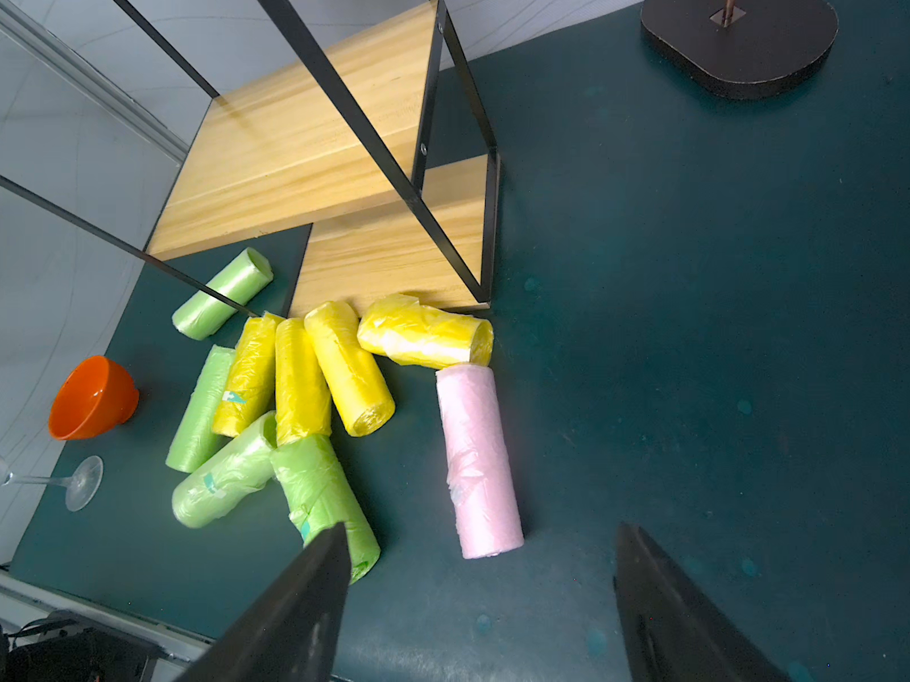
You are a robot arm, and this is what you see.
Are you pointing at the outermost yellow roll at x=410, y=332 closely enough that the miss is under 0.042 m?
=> nope
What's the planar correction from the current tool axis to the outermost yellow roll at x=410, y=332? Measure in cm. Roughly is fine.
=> 6 cm left; 8 cm down
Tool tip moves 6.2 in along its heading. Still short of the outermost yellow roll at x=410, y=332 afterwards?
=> yep
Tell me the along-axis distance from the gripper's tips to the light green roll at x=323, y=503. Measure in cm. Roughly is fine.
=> 18 cm
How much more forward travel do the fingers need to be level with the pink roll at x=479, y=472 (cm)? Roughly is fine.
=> 16 cm
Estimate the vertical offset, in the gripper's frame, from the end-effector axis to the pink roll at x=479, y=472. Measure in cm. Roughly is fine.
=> 14 cm down
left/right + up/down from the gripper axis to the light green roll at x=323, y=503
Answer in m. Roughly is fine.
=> 0.14 m left; 0.19 m down
